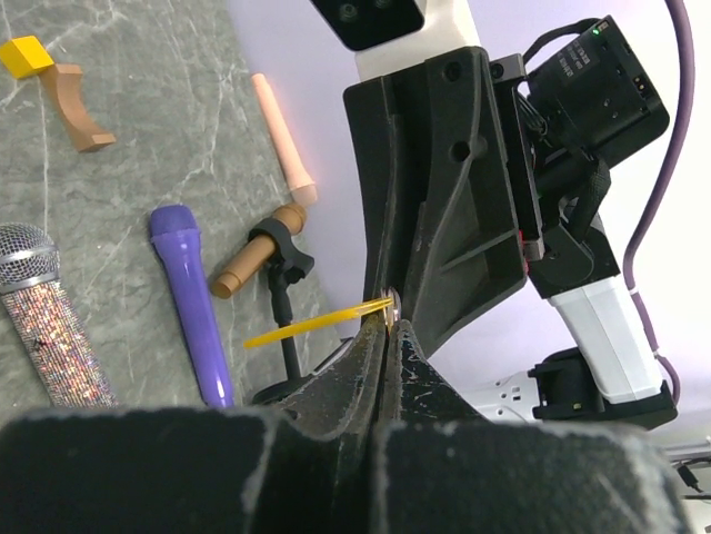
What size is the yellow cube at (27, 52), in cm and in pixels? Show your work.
Physical size ≈ 3.5 cm
Edges: (6, 68), (41, 44)
Size in the image = √((41 - 6)² + (68 - 44)²) = 42 px
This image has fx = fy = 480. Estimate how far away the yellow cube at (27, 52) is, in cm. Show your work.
Distance from the camera = focal length × physical size / size in the image = 480 × 3.5 / 42 = 40.0 cm
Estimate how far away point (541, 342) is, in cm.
79.8
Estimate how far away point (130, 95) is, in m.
0.537
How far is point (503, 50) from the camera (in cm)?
72.1
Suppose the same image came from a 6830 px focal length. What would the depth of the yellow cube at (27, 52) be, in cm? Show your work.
Distance from the camera = focal length × physical size / size in the image = 6830 × 3.5 / 42 = 569.2 cm
